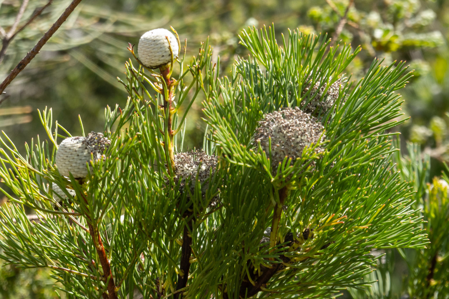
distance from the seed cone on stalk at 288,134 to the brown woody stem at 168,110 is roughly 4.6 cm
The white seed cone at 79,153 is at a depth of 19.6 cm.
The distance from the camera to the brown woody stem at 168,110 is 20.1 cm.
